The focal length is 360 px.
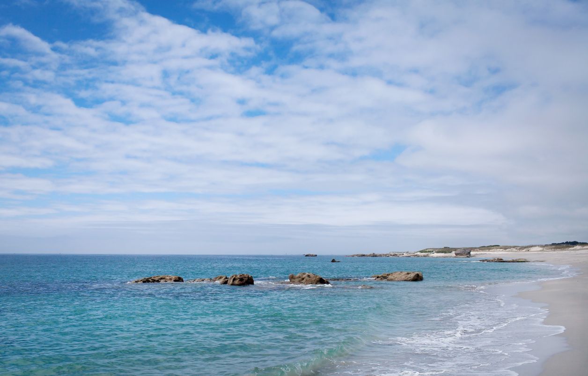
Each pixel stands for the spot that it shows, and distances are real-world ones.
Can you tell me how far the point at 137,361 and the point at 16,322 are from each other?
1344cm

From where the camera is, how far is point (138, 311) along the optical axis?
25.4 metres

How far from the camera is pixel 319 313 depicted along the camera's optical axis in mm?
24891

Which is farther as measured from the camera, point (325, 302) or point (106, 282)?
point (106, 282)

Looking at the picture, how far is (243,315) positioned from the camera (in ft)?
78.3

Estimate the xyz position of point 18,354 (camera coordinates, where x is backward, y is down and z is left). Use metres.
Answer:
(-15.02, 6.97, 11.53)

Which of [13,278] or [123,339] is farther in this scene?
[13,278]

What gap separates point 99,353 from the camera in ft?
49.7

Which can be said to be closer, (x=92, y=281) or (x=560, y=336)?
(x=560, y=336)

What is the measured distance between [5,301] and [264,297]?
22533mm

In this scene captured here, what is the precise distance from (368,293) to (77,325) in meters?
25.7

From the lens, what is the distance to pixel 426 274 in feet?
227

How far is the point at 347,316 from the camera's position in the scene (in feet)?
77.8

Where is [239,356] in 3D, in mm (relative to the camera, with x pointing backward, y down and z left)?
(-14656, 6871, 2224)

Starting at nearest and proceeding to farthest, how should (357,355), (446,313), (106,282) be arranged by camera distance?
(357,355) → (446,313) → (106,282)

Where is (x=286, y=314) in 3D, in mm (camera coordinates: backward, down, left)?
(-24234, 8522, 489)

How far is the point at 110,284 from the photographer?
46.9 m

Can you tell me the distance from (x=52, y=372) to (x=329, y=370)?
9981mm

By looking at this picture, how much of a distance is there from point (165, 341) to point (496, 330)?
16519 mm

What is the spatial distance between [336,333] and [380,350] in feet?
12.0

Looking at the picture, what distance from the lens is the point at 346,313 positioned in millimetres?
24625

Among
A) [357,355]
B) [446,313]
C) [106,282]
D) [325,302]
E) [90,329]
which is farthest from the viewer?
[106,282]

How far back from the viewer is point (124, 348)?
15.9 meters
